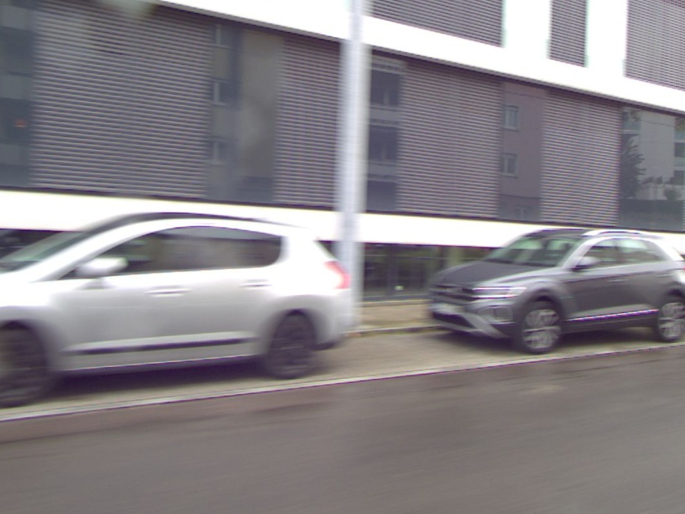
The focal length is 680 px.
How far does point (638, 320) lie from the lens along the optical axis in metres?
11.3

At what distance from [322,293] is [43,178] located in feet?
18.2

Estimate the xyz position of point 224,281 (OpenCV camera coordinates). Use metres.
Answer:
(-1.14, 0.22, 6.61)

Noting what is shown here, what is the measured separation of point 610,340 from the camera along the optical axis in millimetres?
9482

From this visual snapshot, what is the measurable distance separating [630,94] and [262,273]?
13.5m

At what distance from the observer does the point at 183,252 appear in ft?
21.1

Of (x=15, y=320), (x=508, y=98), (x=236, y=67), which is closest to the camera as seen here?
(x=15, y=320)

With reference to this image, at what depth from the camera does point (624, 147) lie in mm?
17354

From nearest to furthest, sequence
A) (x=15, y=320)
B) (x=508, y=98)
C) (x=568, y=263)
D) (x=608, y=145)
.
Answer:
1. (x=15, y=320)
2. (x=568, y=263)
3. (x=508, y=98)
4. (x=608, y=145)

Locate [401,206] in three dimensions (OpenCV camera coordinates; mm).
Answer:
(1178, -995, 13829)

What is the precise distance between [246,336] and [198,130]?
573 centimetres

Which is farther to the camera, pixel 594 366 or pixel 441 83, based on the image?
pixel 441 83

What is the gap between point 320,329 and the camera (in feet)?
23.5

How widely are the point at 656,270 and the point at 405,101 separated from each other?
597 cm

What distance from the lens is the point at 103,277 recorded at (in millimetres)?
6020

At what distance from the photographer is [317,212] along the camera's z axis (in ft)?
40.8

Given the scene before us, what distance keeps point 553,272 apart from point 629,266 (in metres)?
1.45

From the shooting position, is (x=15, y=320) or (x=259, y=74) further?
(x=259, y=74)

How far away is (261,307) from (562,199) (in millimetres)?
11485

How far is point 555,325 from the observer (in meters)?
9.10

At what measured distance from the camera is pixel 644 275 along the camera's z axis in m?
9.78

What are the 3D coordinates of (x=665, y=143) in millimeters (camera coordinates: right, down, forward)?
(8552, -2897, 18247)

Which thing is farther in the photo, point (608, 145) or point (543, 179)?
point (608, 145)
